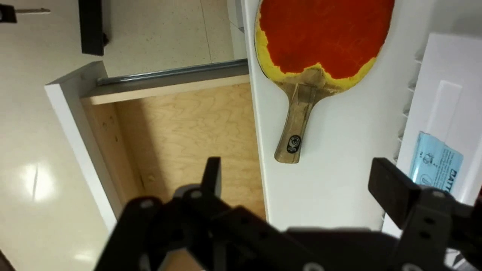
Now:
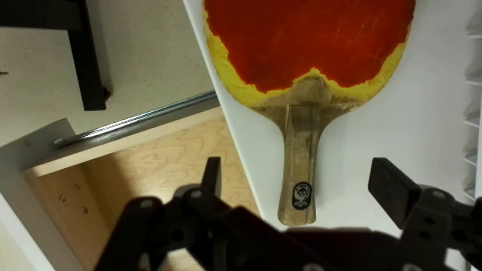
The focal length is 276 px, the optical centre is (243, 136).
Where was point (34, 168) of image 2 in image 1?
[90, 98]
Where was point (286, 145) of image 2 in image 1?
[290, 109]
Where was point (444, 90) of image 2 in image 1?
[393, 91]
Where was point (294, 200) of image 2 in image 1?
[288, 146]
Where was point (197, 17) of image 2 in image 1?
[252, 15]
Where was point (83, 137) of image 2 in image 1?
[121, 80]
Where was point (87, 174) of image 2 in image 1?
[117, 110]
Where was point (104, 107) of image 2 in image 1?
[101, 53]
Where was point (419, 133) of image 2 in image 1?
[373, 117]
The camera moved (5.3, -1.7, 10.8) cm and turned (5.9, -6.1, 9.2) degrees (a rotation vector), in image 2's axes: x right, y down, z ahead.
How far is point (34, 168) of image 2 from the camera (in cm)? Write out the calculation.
Match in image 1: (90, 98)
Lens distortion: small
With the camera's turn undone = (90, 98) rotated by (-5.9, 6.1, -9.2) degrees = (125, 149)
Parallax in x = 125 − 34 = 91 px
Pixels from centre = 125 − 243 = -118 px
Depth = (focal length × move right − pixels from centre × move ahead) / parallax = (276 × 5.3 − (-118) × 10.8) / 91 = (1462.8 − (-1274.4)) / 91 = 2737.2 / 91 = 30.1 cm
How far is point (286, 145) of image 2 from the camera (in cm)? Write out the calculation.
Match in image 1: (290, 109)
Lens distortion: small
With the camera's turn undone = (290, 109) rotated by (-5.9, 6.1, -9.2) degrees = (318, 127)
Parallax in x = 318 − 286 = 32 px
Pixels from centre = 318 − 243 = 75 px
Depth = (focal length × move right − pixels from centre × move ahead) / parallax = (276 × 5.3 − 75 × 10.8) / 32 = (1462.8 − 810) / 32 = 652.8 / 32 = 20.4 cm
